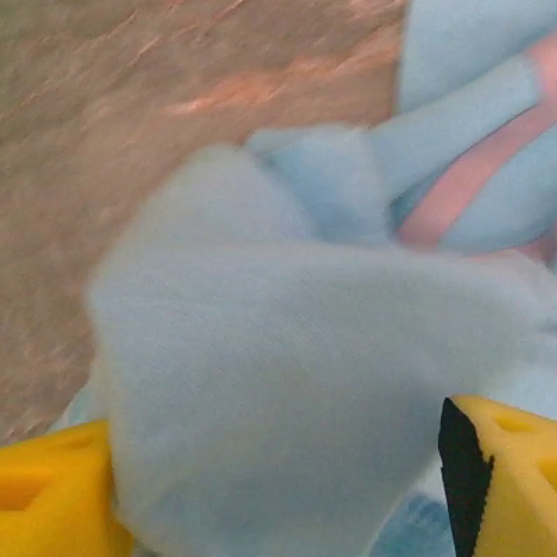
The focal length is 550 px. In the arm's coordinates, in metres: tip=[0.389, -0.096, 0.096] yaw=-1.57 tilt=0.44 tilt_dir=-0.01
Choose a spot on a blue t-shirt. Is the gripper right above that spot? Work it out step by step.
Blue t-shirt: pixel (263, 347)
Going straight down, the gripper lands at: (291, 426)
Error right in the image: about -0.004 m
Error up in the image: about 0.014 m
Image right, in the arm's axes = (cos(yaw), sin(yaw)) = (cos(-1.57), sin(-1.57)) = (0.001, -1.000)
Image up, in the arm's axes = (-sin(yaw), cos(yaw)) = (1.000, 0.001)
Move = error right * image right + error up * image up = -0.004 * (0.001, -1.000) + 0.014 * (1.000, 0.001) = (0.014, 0.004) m
Goal = tip + move = (0.389, -0.096) + (0.014, 0.004) = (0.403, -0.092) m
Distance to move = sqrt(0.014^2 + 0.004^2) = 0.015 m
Lined up (within 0.02 m)? 0.015 < 0.02, so yes
